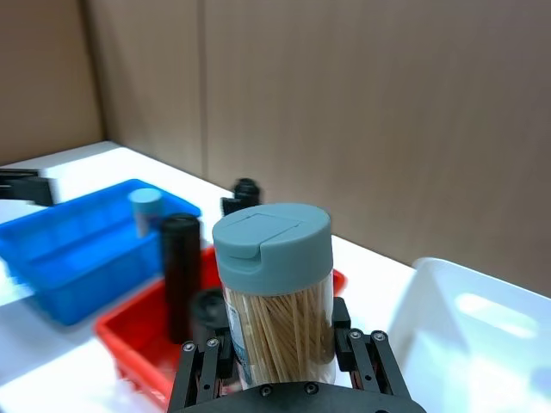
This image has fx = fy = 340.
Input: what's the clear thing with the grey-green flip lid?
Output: It's a small container full of thin wooden sticks that look like toothpicks.
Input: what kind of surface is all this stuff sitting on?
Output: It's all on a plain white tabletop.
Input: Say the depth of the held cotton swab tub at column 274, row 293. Answer in inches. Leave out the unit.
Output: 4.5
Input: How far into the scene is point column 452, row 224, counting from the camera, in inches? Leave out the unit.
Output: 20.2
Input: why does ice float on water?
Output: Ice is less dense than liquid water because water expands as it freezes.
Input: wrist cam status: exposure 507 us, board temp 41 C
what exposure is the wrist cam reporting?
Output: 507 us
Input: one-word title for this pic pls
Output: Toothpicks
